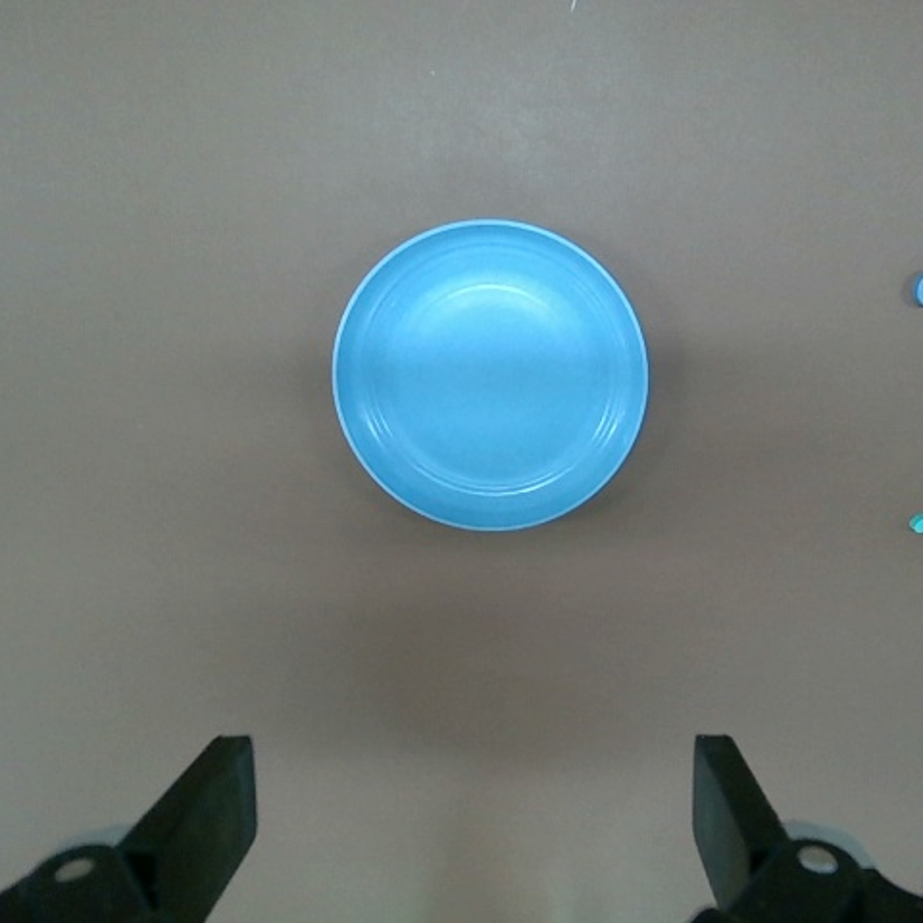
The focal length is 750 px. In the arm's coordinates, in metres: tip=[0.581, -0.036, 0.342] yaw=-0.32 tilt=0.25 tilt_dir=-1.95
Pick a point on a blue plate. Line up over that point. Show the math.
Blue plate: at (487, 375)
Going straight down, the gripper lands at: (513, 390)
Error right in the image: about -0.017 m
Error up in the image: about 0.010 m
Image right, in the arm's axes = (cos(yaw), sin(yaw)) = (cos(-0.32), sin(-0.32)) = (0.949, -0.315)
Image up, in the arm's axes = (-sin(yaw), cos(yaw)) = (0.315, 0.949)
Move = error right * image right + error up * image up = -0.017 * (0.949, -0.315) + 0.010 * (0.315, 0.949) = (-0.013, 0.015) m
Target = tip + move = (0.581, -0.036) + (-0.013, 0.015) = (0.568, -0.021) m
Distance to move = sqrt((-0.013)^2 + 0.015^2) = 0.01985 m
Lined up already (within 0.02 m)? 0.01985 < 0.02, so yes
